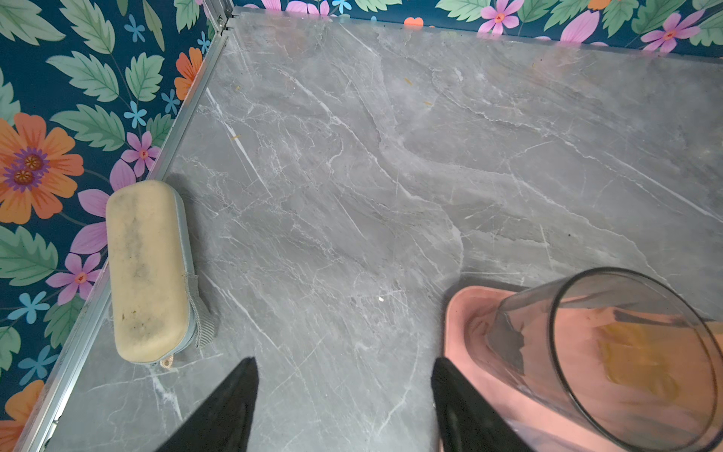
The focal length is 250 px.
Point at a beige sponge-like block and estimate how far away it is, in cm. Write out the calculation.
Pixel: (151, 309)
Opposite edges: (140, 182), (156, 360)
Apparent size = sqrt((156 - 140)^2 + (360 - 182)^2) = 179 px
True size ≈ 17.4 cm
Depth = focal length * true size / apparent size = 250 * 17.4 / 179 = 24.3 cm
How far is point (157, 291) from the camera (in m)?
0.242
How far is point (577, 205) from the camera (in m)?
0.305
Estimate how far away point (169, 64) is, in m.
0.405
